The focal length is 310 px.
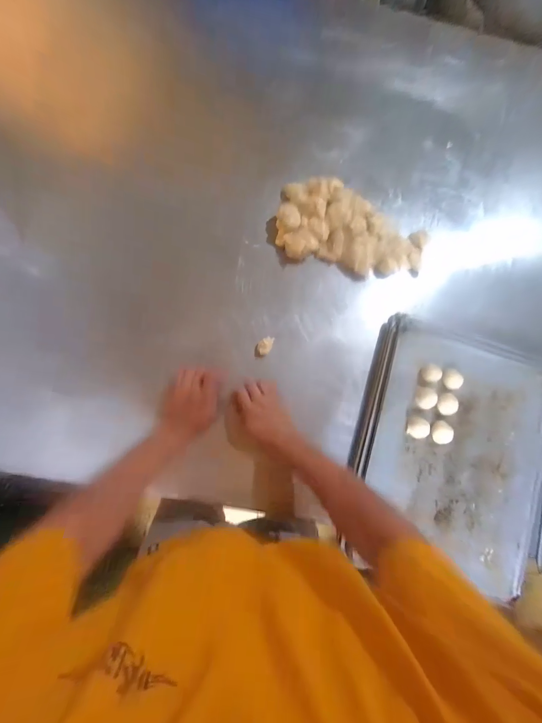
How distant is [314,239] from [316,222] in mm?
35

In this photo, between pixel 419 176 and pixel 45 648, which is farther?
pixel 419 176

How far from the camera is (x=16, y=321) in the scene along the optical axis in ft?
2.165

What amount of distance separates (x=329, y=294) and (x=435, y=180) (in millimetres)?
388

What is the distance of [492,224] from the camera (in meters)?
0.716

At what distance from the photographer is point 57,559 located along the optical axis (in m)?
0.322

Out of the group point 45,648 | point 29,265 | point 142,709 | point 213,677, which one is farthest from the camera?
point 29,265

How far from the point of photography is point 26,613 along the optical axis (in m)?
0.270

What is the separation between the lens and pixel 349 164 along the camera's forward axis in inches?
27.86

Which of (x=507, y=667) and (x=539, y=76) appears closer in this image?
(x=507, y=667)

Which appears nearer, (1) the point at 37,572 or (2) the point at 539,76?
(1) the point at 37,572

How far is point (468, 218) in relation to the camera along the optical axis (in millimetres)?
724

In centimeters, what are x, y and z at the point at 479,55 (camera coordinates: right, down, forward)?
(51.6, -75.4, 76.1)

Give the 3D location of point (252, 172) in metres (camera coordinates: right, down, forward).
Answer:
(-0.040, -0.399, 0.653)

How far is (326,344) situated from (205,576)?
46.1 cm

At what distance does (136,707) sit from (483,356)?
71.4 cm

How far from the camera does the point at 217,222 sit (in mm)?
668

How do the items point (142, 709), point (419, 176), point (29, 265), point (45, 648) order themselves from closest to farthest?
point (142, 709)
point (45, 648)
point (29, 265)
point (419, 176)

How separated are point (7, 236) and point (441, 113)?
1.051 m

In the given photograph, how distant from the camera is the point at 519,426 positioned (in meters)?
0.618

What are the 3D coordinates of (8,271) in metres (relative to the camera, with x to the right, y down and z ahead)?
(-0.532, -0.181, 0.625)

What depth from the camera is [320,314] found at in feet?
2.169

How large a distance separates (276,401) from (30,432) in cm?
60.6
